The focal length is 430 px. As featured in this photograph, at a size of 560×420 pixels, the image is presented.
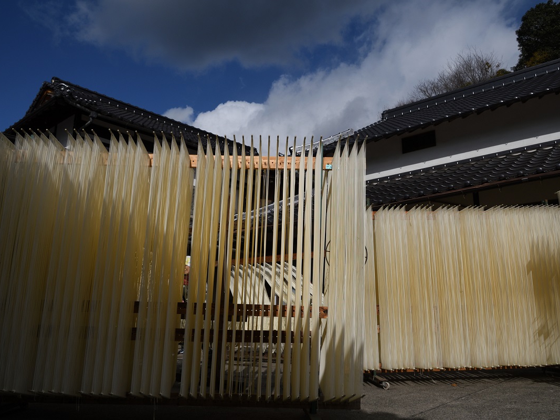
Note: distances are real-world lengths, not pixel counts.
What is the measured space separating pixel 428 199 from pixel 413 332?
3207 mm

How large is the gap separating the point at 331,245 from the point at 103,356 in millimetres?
1968

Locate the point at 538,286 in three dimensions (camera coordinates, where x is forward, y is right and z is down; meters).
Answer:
(5.12, 3.08, 0.91)

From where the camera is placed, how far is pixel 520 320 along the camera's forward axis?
501 cm

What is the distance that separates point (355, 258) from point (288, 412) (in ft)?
5.75

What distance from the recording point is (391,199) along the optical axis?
775 cm

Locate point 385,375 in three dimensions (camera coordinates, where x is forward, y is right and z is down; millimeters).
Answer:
(5444, 1335, 2088)

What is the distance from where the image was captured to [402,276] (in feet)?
16.1

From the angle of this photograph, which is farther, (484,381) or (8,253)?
(484,381)

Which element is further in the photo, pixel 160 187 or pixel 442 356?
pixel 442 356

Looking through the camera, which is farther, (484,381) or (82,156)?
(484,381)

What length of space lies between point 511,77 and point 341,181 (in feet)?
39.3

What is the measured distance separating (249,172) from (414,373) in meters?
3.54

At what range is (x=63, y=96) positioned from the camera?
10.3m

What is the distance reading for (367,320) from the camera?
4829 millimetres

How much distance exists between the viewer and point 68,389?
3.28m

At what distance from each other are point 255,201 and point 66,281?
161 centimetres

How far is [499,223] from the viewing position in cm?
520

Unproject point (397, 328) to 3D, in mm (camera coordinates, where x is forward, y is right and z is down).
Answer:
(4808, 1308, 1322)

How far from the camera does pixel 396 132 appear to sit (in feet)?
36.5

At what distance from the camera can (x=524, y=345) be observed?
16.3 feet
